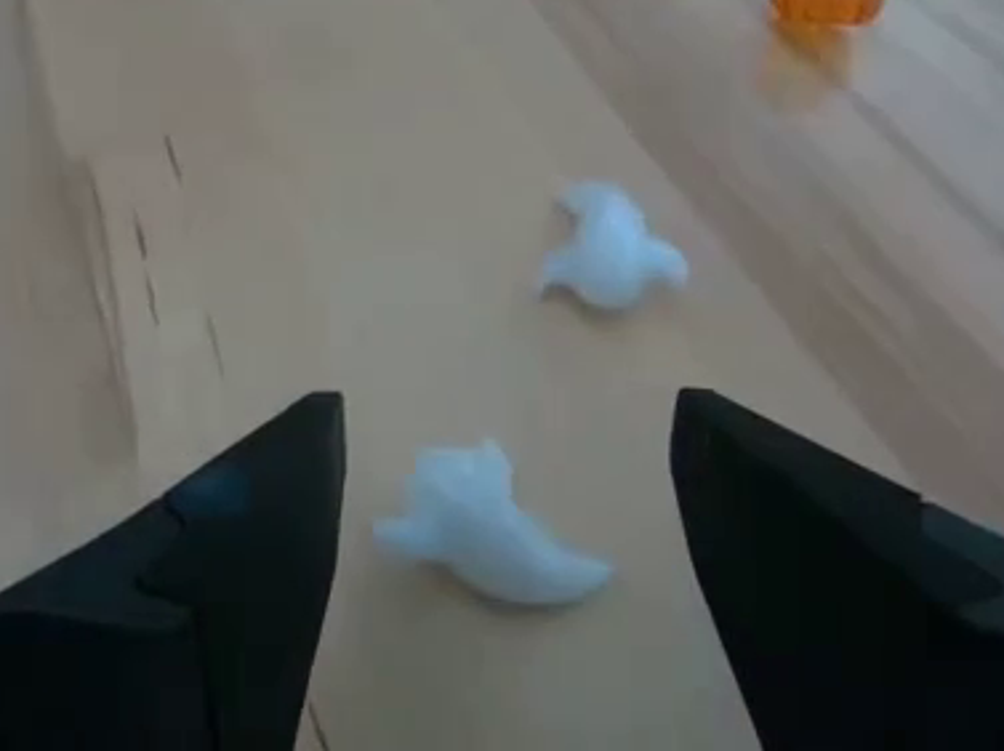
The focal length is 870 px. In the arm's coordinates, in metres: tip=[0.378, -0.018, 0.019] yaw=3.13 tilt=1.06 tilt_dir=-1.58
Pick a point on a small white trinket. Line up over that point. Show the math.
Small white trinket: at (464, 528)
Going straight down, the gripper lands at: (498, 518)
Offset right in the image: about -0.005 m
Offset up in the image: about -0.001 m
Image right, in the arm's axes = (cos(yaw), sin(yaw)) = (cos(3.13), sin(3.13)) = (-1.000, 0.012)
Image up, in the arm's axes = (-sin(yaw), cos(yaw)) = (-0.012, -1.000)
Move = offset right * image right + offset up * image up = -0.005 * (-1.000, 0.012) + (-0.001) * (-0.012, -1.000) = (0.005, 0.001) m
New position = tip + move = (0.378, -0.018) + (0.005, 0.001) = (0.383, -0.017) m
Distance to move = sqrt(0.005^2 + 0.001^2) = 0.005 m
Already lined up (within 0.02 m)? 0.005 < 0.02, so yes
